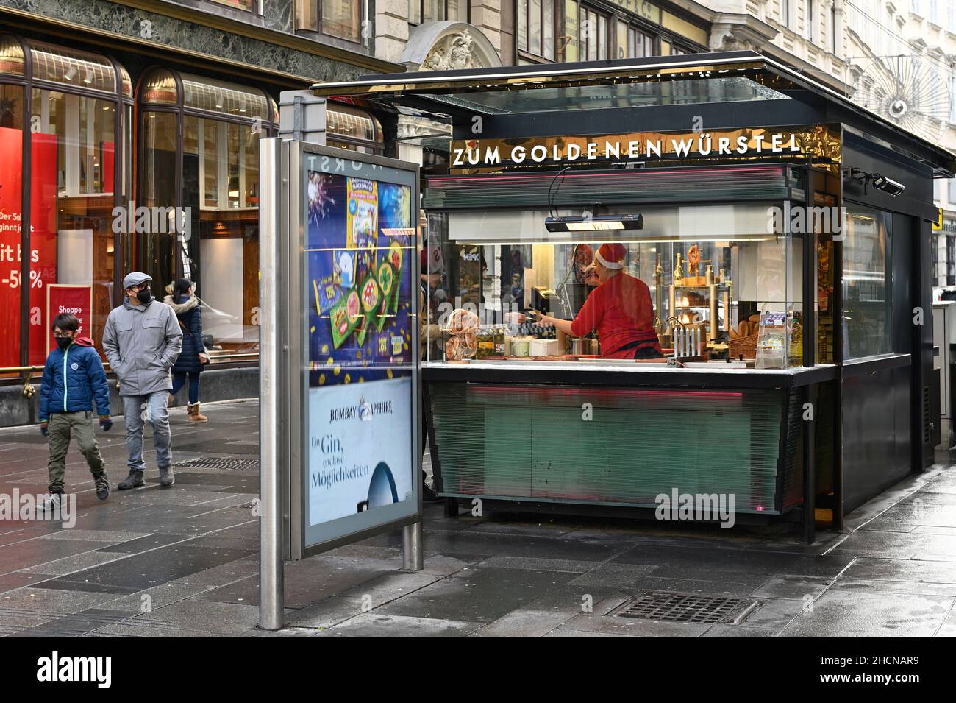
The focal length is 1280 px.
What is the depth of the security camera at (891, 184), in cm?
1065.6
